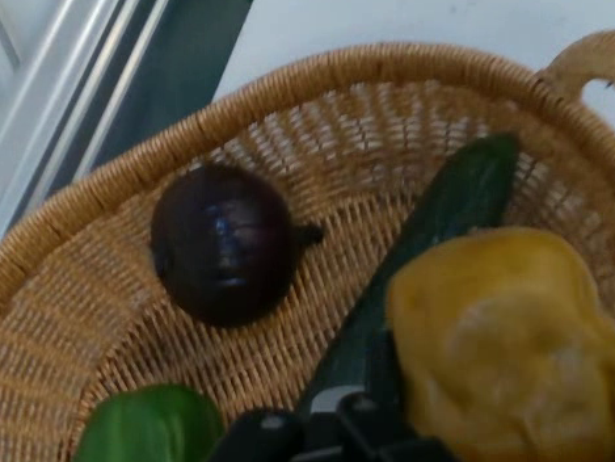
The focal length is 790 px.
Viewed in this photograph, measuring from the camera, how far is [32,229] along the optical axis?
1.362 ft

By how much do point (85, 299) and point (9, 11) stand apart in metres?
0.263

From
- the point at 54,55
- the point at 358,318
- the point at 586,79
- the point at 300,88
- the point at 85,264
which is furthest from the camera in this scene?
the point at 54,55

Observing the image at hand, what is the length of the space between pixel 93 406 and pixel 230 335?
0.086m

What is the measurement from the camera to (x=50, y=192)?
1.921 feet

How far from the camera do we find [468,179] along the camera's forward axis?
1.200 ft

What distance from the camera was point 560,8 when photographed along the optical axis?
460 millimetres

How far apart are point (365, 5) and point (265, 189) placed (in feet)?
0.615

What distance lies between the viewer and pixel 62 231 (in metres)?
0.420

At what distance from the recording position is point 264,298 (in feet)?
1.255

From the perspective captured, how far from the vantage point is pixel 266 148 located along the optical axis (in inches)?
16.58

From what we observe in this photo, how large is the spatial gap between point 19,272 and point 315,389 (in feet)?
0.582

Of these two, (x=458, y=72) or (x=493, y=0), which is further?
(x=493, y=0)

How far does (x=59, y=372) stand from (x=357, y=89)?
22.1 centimetres

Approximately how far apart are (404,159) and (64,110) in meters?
0.296

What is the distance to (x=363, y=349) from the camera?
34.5cm

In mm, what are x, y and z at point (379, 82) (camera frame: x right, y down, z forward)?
(36, -74, 391)

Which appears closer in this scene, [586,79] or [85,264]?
[586,79]

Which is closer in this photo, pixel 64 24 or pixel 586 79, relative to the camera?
pixel 586 79

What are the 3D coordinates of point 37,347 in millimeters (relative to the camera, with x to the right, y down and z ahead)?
(-143, 62, 435)

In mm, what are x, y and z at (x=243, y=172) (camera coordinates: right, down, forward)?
(-31, -28, 388)

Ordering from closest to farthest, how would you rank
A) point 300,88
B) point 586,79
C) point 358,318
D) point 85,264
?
1. point 586,79
2. point 358,318
3. point 300,88
4. point 85,264

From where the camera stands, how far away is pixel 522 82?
34.4 centimetres
